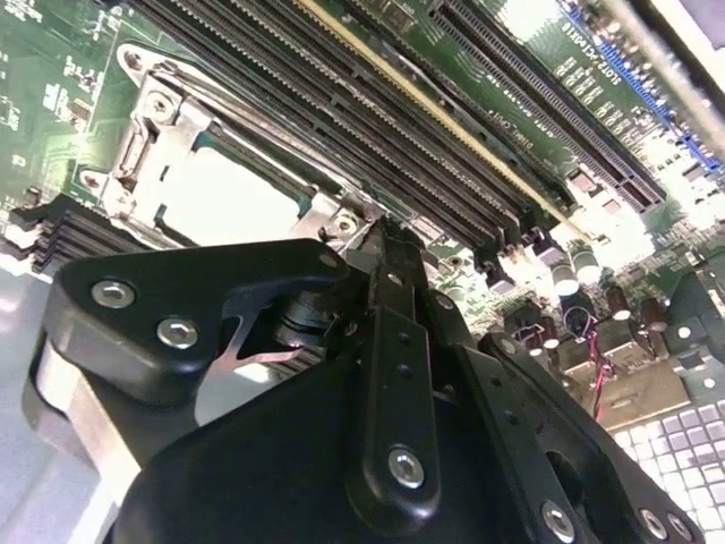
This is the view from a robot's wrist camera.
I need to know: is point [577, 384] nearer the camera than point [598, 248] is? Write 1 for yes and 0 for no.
0
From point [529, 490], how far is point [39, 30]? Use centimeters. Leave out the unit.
17.0
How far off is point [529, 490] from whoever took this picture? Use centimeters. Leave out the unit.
6.6
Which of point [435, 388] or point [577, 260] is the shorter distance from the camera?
point [435, 388]
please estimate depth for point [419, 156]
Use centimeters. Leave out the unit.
14.0
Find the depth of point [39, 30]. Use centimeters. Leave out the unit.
13.0
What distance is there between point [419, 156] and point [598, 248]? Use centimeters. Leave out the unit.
7.4
